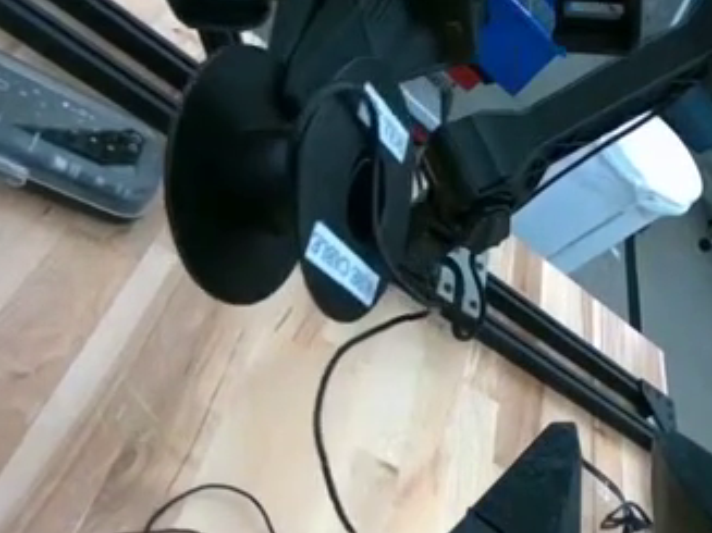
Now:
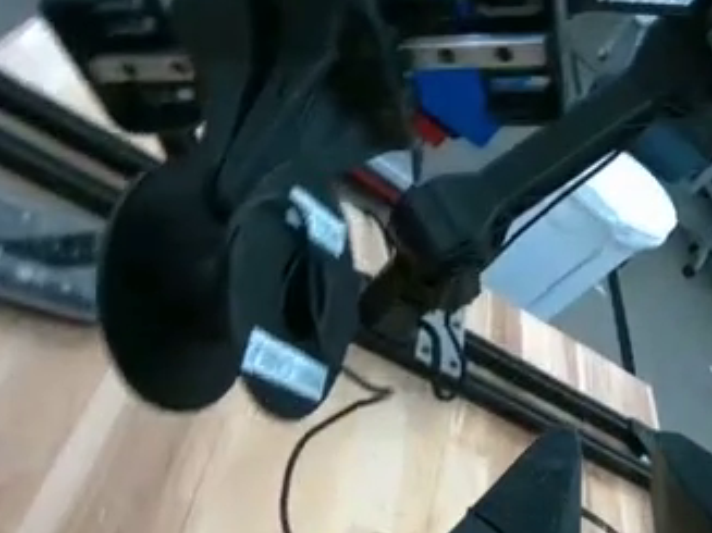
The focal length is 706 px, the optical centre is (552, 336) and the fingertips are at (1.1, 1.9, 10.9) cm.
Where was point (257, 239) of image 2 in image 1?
[328, 131]
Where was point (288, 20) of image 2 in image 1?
out of view
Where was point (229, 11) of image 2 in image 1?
out of view
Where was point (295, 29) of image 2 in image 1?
out of view
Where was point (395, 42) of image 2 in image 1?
out of view
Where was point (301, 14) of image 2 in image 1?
out of view
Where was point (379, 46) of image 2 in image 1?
out of view
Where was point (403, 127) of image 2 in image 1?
[468, 45]
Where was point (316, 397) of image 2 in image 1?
[367, 302]
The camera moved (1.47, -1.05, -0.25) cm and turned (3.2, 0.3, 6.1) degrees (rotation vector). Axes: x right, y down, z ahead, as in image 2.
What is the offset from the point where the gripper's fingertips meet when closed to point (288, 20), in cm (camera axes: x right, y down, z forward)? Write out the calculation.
In image 1: out of view, so can't triangulate
Estimated depth ≈ 21.4 cm
Right of the camera ≈ -8.1 cm
Down from the camera ≈ -9.7 cm
Offset = (right, down, depth) - fingertips = (-8.1, -9.7, 21.4) - (1.1, 1.9, 10.9) = (-9.2, -11.6, 10.5) cm
Between the fingers? no
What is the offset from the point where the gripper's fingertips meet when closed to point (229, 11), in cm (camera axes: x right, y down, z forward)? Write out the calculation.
In image 1: out of view, so can't triangulate
Estimated depth ≈ 21.4 cm
Right of the camera ≈ -9.9 cm
Down from the camera ≈ -10.0 cm
Offset = (right, down, depth) - fingertips = (-9.9, -10.0, 21.4) - (1.1, 1.9, 10.9) = (-11.0, -11.9, 10.5) cm
Between the fingers? no
